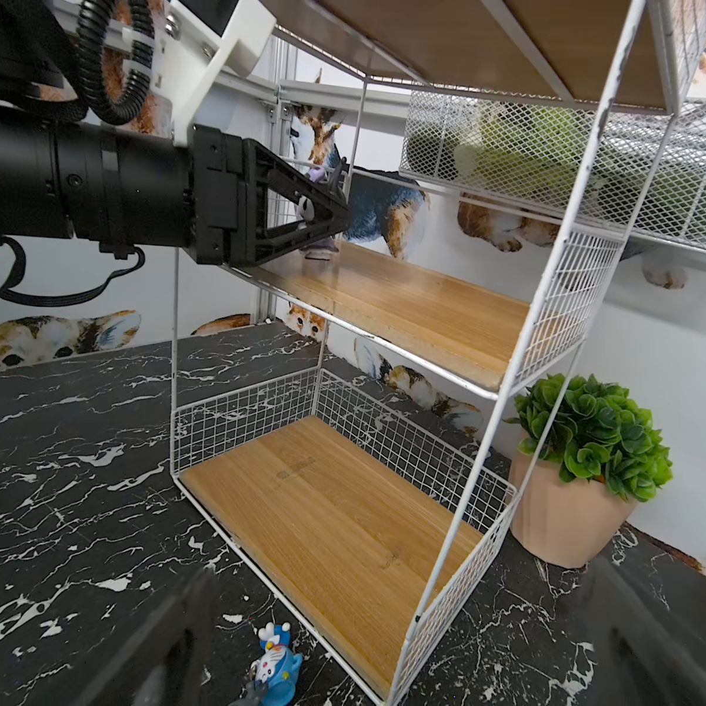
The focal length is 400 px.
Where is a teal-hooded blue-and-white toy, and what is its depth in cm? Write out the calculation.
Pixel: (279, 665)
Edge pixels: (253, 664), (301, 664)
Size in pixels = 301 - 253 = 48 px
True size: about 3.2 cm
Depth = focal length * true size / size in pixels = 400 * 3.2 / 48 = 26.7 cm
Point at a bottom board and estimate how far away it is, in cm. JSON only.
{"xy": [337, 528], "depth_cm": 40.2}
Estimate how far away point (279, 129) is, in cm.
76.7
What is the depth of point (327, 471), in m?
0.470
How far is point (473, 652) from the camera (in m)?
0.335
